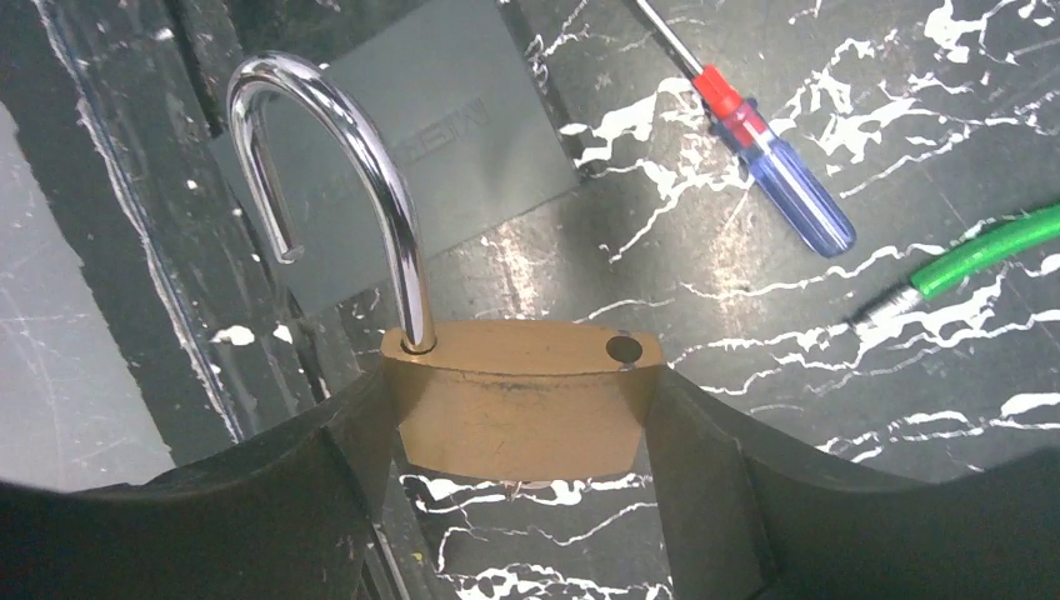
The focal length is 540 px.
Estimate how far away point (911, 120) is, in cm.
23.6
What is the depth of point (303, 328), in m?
0.319
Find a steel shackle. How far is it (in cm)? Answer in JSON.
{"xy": [364, 163], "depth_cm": 10.6}
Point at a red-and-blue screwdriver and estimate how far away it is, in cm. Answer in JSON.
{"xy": [776, 175], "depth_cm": 23.7}
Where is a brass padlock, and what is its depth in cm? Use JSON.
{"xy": [518, 405], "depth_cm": 12.5}
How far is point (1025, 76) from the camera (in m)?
0.225
